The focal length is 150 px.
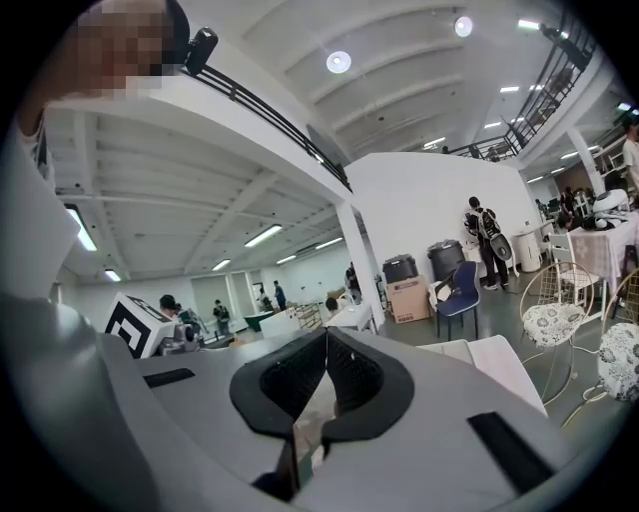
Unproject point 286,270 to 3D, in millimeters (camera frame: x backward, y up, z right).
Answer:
(-5749, -592, -1511)

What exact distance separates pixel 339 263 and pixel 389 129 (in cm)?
562.1

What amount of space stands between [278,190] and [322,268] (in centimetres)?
399.8

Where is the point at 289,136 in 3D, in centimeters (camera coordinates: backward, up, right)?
(-187.0, 175.8, -53.1)

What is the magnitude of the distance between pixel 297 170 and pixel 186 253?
3.547m

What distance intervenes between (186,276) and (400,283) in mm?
6011

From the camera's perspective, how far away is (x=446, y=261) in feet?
6.225

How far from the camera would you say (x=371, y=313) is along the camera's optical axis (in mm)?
2159

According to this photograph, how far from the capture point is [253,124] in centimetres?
100.5

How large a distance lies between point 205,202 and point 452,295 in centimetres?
349.7

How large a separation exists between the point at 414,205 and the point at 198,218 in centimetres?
390.1

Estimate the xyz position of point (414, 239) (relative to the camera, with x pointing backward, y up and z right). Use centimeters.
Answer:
(-270.4, 31.0, 176.3)

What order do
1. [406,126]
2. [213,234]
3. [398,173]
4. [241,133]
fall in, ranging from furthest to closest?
[406,126] > [398,173] > [213,234] > [241,133]

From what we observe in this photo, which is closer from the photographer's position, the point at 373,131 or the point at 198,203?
the point at 198,203

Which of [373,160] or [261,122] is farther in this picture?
[373,160]

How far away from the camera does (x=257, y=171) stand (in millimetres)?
1576

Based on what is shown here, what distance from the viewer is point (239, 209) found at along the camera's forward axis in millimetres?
1881

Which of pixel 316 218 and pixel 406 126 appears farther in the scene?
pixel 406 126

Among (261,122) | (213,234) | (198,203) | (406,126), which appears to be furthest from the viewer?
(406,126)

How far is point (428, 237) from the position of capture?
8.405 ft

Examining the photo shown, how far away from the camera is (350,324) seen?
1.647 m

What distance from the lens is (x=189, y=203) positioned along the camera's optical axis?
1.574 m

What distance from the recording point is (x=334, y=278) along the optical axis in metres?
5.650
